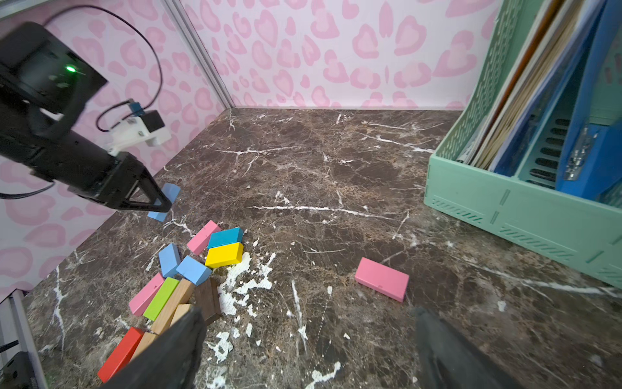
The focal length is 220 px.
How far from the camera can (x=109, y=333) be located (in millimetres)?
360

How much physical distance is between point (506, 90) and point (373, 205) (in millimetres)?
207

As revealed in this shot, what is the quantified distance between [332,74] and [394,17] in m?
0.179

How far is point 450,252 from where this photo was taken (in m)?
0.283

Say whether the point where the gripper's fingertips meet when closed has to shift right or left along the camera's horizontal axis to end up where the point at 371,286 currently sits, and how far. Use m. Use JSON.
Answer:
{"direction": "right", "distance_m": 0.079}

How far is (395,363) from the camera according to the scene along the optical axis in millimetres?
230

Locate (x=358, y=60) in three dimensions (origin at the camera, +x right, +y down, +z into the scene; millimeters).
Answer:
(118, -292, 509)

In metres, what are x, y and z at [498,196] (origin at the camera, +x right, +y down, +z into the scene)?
(0.211, 0.002, 0.241)

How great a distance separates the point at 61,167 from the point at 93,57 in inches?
19.40

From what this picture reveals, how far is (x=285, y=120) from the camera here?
62.4cm

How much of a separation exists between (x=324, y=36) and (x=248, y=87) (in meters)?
0.341

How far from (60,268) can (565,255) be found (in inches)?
35.54

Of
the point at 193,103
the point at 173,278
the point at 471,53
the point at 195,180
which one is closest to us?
the point at 173,278

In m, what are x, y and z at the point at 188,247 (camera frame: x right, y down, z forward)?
(-0.225, 0.092, 0.408)

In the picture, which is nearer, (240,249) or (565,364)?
(565,364)

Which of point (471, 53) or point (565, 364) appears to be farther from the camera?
point (471, 53)

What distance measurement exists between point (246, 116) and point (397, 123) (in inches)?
18.82

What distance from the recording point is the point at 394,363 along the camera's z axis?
0.230 meters

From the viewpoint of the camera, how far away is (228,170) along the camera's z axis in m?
0.554

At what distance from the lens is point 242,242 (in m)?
0.396

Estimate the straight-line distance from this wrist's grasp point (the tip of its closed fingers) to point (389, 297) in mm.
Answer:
212

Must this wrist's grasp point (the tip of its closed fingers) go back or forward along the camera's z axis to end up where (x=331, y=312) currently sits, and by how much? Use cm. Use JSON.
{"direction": "forward", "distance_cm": 18.4}

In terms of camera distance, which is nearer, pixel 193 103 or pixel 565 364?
pixel 565 364

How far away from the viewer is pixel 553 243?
23.1 cm

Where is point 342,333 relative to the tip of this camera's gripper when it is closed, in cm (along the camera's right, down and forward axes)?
(4.0, 10.4, 16.6)

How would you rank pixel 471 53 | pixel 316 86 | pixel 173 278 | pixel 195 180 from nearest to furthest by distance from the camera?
pixel 173 278 < pixel 471 53 < pixel 195 180 < pixel 316 86

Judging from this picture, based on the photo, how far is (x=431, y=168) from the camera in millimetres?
280
